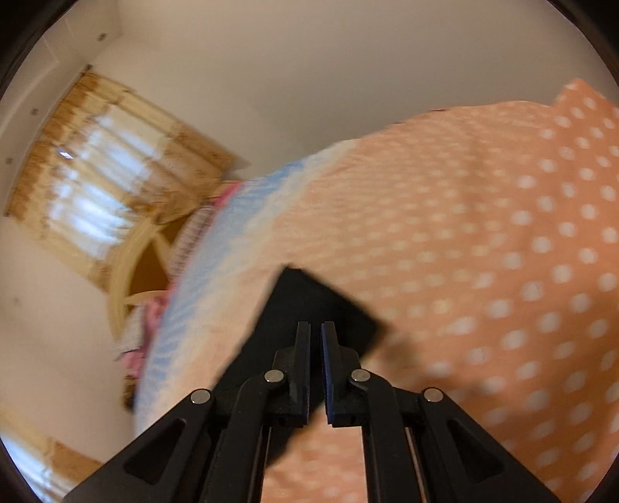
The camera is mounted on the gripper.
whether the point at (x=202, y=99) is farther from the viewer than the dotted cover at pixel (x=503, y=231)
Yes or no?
yes
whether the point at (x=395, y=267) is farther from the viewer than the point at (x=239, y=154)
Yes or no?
no
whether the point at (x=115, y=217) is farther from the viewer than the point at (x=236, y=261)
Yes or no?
yes
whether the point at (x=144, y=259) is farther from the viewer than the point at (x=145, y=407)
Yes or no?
yes
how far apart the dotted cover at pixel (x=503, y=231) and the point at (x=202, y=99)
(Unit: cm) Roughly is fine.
217 cm
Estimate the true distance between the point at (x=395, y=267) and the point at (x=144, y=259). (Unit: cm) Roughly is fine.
194 cm
